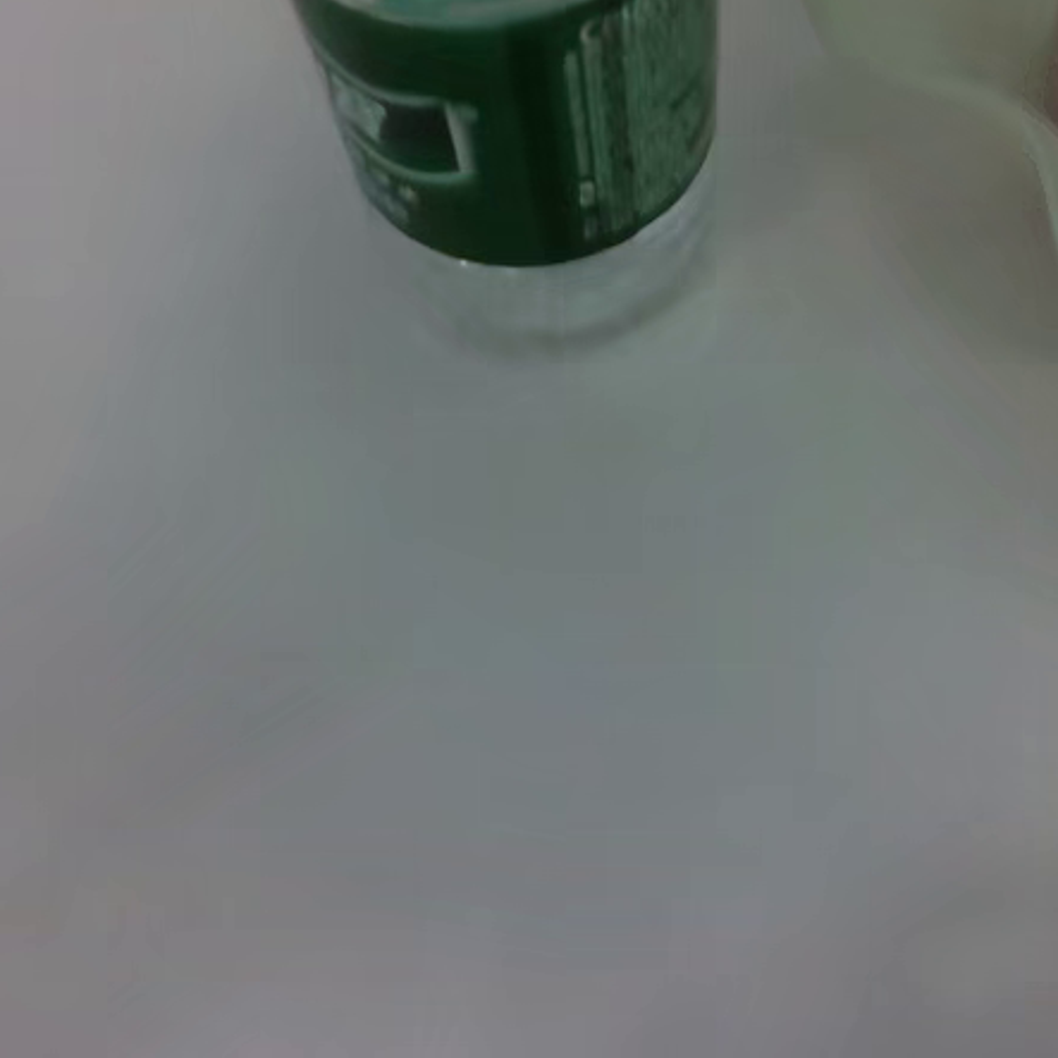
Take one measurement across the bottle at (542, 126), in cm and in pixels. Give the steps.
True size ≈ 5.6 cm
Edges: (337, 126), (715, 126)
Size in pixels = 715 - 337 = 378 px
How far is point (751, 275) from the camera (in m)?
0.253
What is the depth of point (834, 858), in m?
0.213
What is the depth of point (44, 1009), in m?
0.212
